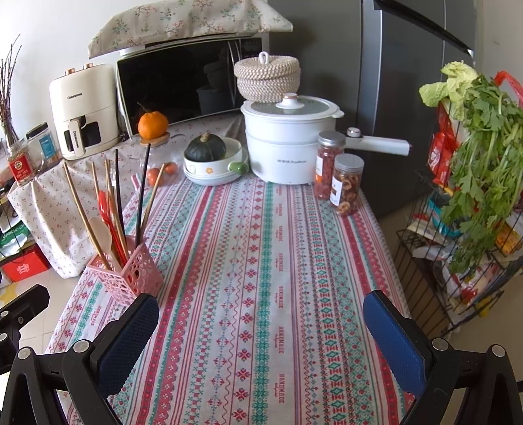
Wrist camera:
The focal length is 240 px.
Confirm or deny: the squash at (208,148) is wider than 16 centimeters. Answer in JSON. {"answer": false}
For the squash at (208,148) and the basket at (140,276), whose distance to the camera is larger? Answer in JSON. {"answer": "squash"}
